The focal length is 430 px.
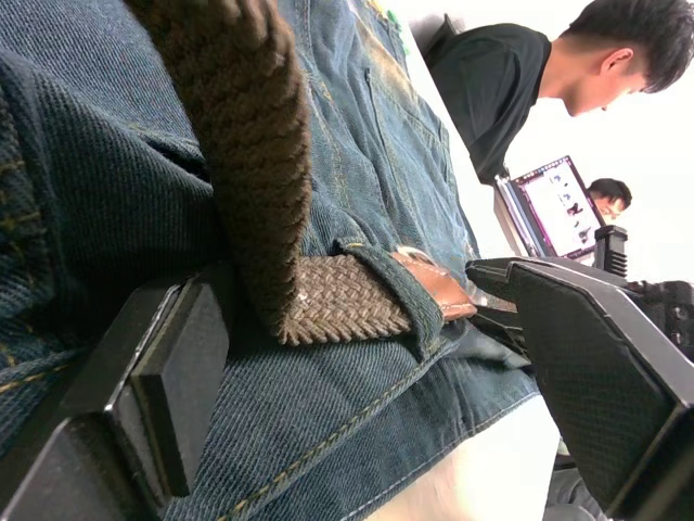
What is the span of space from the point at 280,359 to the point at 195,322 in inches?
1.42

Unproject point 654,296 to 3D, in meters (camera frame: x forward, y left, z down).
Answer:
(0.192, -0.142, 0.018)

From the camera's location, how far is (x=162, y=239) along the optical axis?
0.084 m

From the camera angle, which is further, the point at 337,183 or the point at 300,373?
the point at 337,183

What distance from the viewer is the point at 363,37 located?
1.117ft

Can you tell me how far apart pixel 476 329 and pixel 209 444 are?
160 mm

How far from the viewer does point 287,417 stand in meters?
0.098

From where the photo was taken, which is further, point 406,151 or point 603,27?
point 603,27

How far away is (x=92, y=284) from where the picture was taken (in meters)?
0.079

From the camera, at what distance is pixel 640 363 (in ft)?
0.202

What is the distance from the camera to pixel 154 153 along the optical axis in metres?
0.081

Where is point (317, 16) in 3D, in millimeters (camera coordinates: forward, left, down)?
(258, 17, -148)

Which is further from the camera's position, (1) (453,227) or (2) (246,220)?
(1) (453,227)

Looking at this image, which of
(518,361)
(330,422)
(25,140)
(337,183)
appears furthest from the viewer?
(518,361)

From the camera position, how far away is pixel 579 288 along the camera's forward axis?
0.253ft

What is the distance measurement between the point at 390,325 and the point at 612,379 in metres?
0.067

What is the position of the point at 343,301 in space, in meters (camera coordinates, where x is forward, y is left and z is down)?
(0.124, 0.001, 0.012)

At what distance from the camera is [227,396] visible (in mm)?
91

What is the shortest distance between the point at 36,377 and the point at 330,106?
0.620 ft

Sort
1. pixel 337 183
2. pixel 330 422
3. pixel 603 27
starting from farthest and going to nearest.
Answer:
pixel 603 27 → pixel 337 183 → pixel 330 422

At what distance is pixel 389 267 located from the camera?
139 mm

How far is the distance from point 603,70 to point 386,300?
102.1 centimetres
